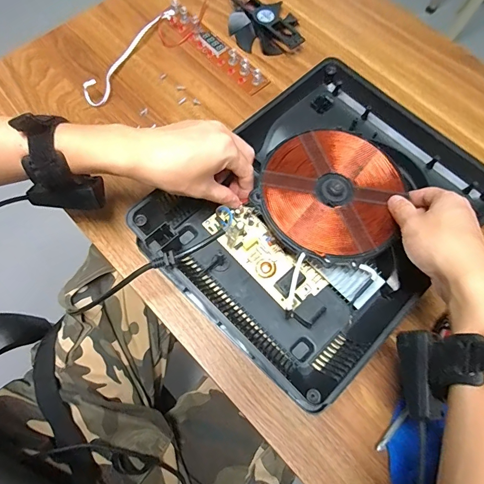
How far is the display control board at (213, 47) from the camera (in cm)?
53.4
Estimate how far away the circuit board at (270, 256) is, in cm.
40.0
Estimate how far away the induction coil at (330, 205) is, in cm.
39.0
